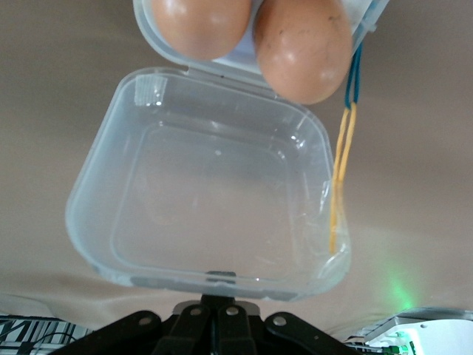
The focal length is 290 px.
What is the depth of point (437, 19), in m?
0.157
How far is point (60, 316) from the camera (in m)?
0.544
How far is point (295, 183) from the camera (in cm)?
20.4
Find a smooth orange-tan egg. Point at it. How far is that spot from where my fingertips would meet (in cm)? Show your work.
Where the fingertips would meet: at (220, 289), depth ≈ 16.4 cm
Smooth orange-tan egg: at (202, 29), depth ≈ 11.1 cm
Forward = object depth - fingertip depth = 11.1 - 16.4 = -5.3 cm
Right of the fingertips ≈ -0.4 cm
Down from the fingertips ≈ -12.1 cm
Straight-line distance = √(forward² + right² + down²) = √((-5.3)² + (-0.4)² + (-12.1)²) = 13.2 cm
